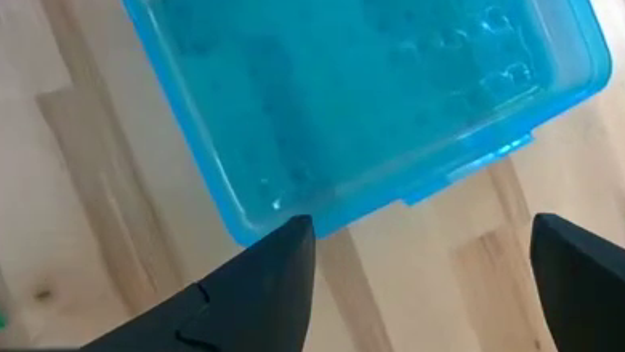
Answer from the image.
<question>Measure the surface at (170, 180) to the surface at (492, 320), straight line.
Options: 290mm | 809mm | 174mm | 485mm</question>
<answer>174mm</answer>
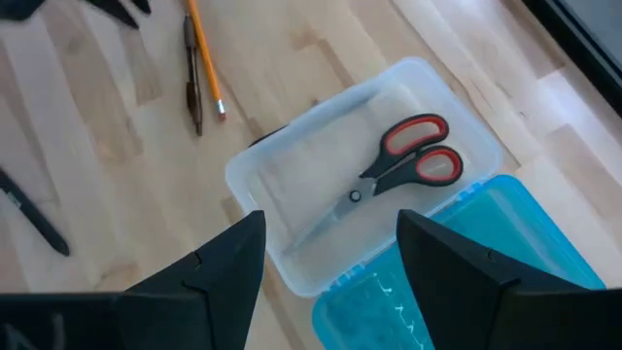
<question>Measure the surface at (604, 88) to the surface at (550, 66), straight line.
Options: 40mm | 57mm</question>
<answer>57mm</answer>
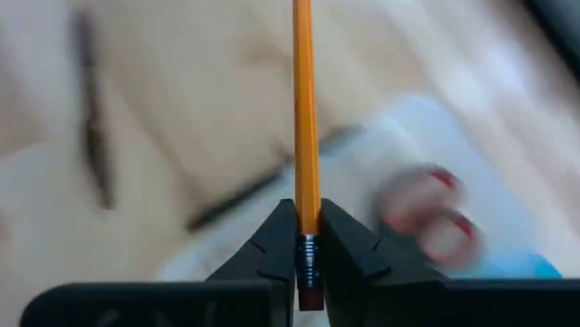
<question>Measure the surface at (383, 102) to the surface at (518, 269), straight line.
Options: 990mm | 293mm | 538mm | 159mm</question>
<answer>159mm</answer>
